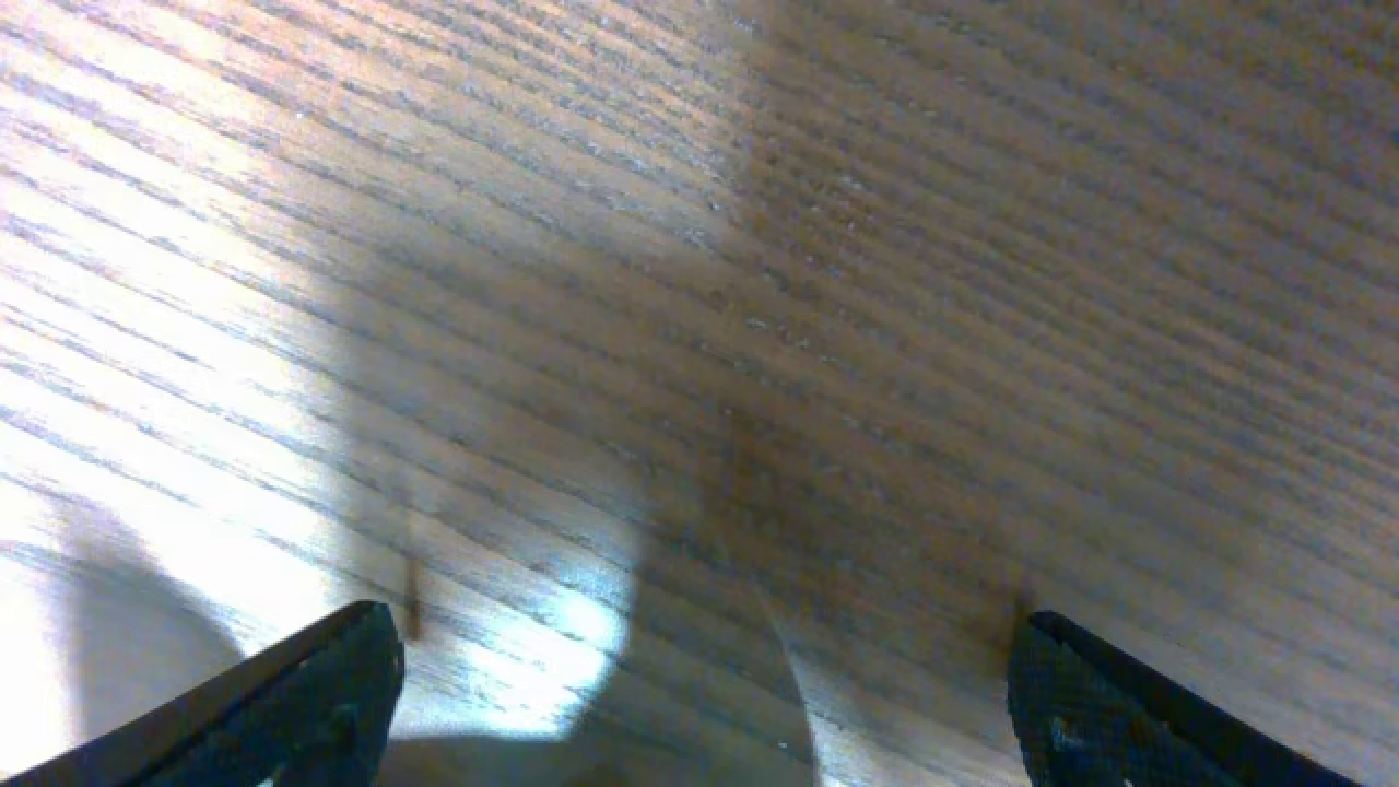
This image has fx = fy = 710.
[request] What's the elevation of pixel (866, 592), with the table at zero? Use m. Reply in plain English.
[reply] Measured up from the table, pixel (866, 592) is at 0.000 metres.
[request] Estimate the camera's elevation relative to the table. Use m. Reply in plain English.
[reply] The lens's height over the table is 0.090 metres.
